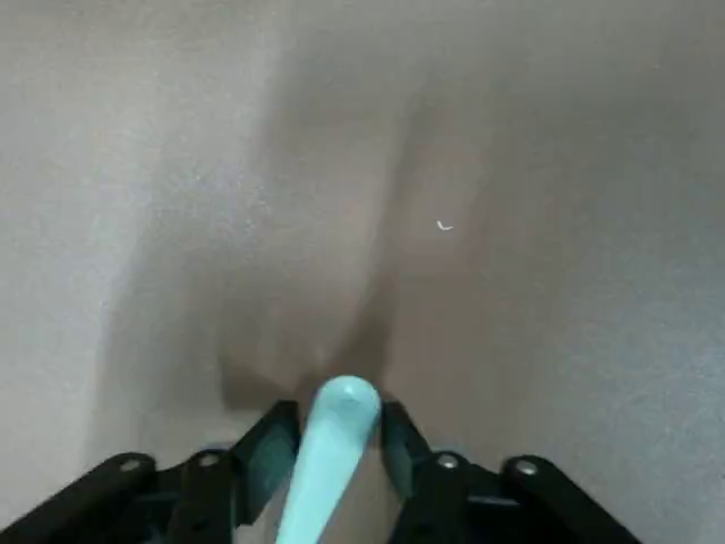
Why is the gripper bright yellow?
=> The gripper is black, not yellow.
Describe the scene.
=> A black two-fingered gripper holds a pale mint-green, rod-like object with a rounded end. Below it is a plain beige-grey surface with soft shadows and a tiny white speck.
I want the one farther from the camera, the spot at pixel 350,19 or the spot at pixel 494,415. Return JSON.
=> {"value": "spot at pixel 494,415"}
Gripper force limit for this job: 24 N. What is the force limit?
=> The gripper force limit is 24 N.
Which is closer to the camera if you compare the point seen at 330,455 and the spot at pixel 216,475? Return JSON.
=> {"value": "spot at pixel 216,475"}
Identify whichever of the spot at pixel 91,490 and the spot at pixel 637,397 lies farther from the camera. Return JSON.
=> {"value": "spot at pixel 637,397"}
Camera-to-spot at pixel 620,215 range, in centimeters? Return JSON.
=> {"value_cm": 13}
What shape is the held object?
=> Long and slim with a rounded end
